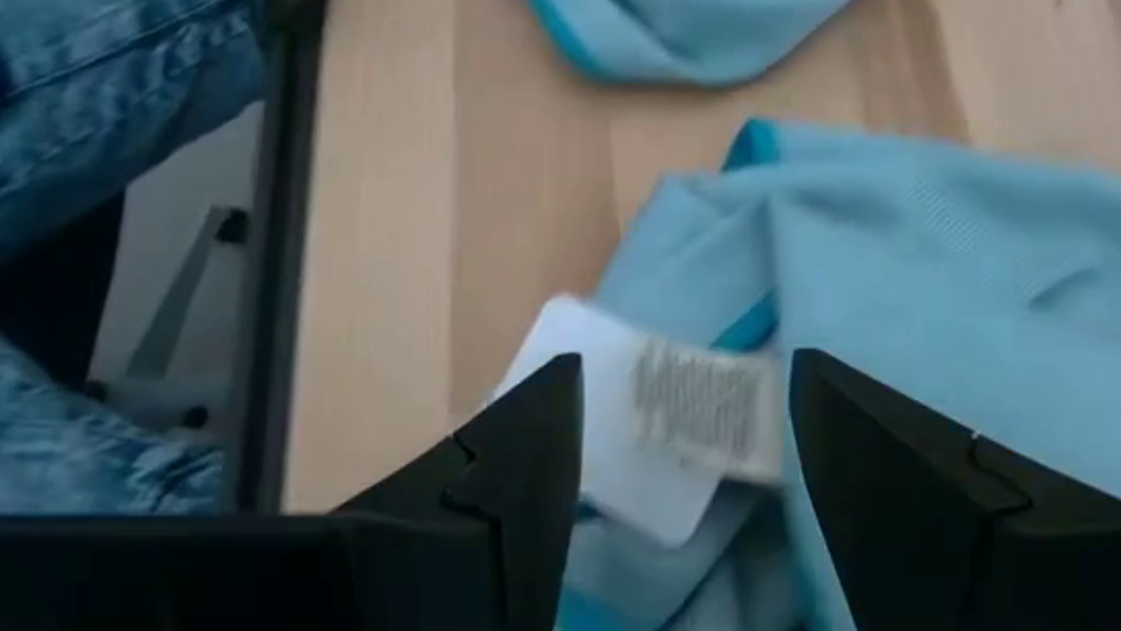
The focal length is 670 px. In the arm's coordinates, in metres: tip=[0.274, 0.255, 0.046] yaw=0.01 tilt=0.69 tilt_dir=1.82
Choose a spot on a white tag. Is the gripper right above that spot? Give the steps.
White tag: pixel (668, 429)
Where the gripper would land: (698, 394)
Error right in the image ≈ -0.006 m
Error up in the image ≈ -0.007 m
Image right, in the arm's axes = (cos(yaw), sin(yaw)) = (cos(0.01), sin(0.01)) = (1.000, 0.010)
Image up, in the arm's axes = (-sin(yaw), cos(yaw)) = (-0.010, 1.000)
Move = error right × image right + error up × image up = -0.006 × (1.000, 0.010) + (-0.007) × (-0.010, 1.000) = (-0.006, -0.007) m
Target = tip + move = (0.274, 0.255) + (-0.006, -0.007) = (0.268, 0.248) m
Distance to move = √((-0.006)² + (-0.007)²) = 0.009 m
Lined up (within 0.02 m)? 0.009 < 0.02, so yes
